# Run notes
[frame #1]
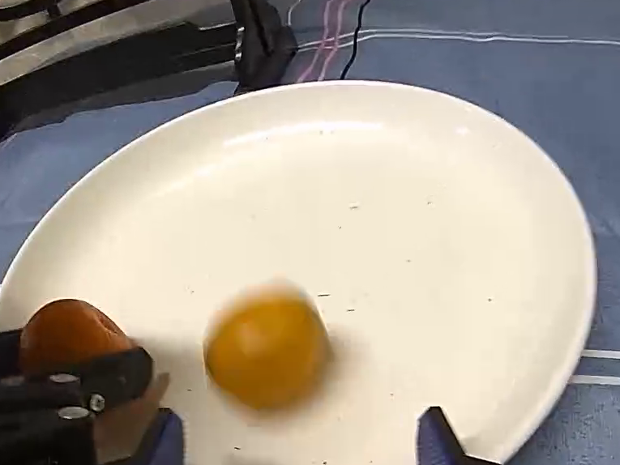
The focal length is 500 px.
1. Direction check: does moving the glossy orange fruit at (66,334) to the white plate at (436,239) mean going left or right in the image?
right
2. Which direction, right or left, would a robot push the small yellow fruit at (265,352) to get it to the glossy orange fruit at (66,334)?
left
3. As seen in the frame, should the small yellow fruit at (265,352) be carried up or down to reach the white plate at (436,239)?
up
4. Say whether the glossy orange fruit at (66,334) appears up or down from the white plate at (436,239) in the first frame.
down
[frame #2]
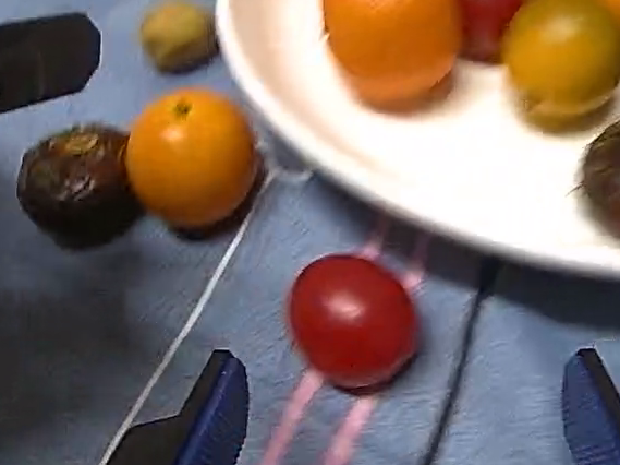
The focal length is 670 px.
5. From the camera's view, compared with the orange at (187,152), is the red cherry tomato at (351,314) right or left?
right
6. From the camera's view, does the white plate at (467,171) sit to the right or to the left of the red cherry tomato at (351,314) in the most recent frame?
right
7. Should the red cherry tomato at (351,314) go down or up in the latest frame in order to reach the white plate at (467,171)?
up
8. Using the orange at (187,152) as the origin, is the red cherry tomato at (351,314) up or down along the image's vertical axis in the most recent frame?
down
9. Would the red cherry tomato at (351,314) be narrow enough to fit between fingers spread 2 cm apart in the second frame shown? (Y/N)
N
